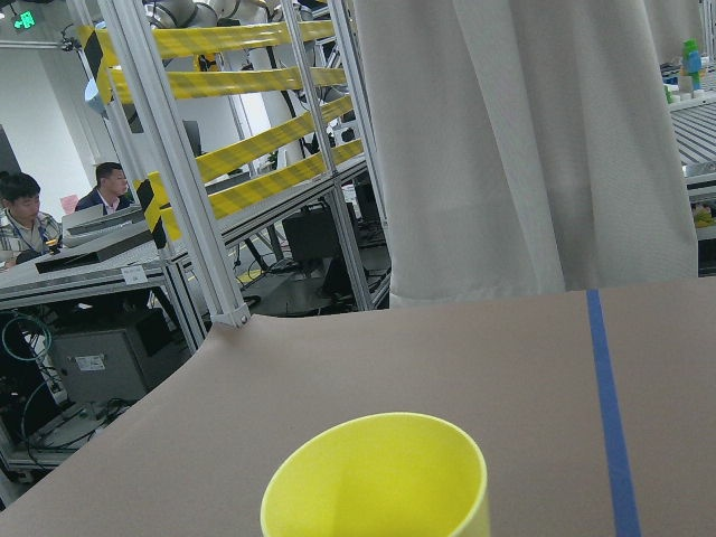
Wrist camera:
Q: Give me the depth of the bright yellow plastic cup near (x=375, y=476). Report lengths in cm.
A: 21.4 cm
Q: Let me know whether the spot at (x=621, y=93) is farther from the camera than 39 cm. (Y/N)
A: Y
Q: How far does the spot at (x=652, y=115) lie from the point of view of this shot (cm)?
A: 86.8 cm
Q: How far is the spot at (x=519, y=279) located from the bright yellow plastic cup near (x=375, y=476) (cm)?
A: 93.9 cm
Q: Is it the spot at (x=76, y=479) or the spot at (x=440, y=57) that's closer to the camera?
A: The spot at (x=76, y=479)
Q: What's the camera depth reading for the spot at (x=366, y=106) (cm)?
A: 109.3 cm
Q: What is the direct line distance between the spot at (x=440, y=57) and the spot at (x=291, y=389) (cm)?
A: 81.5 cm
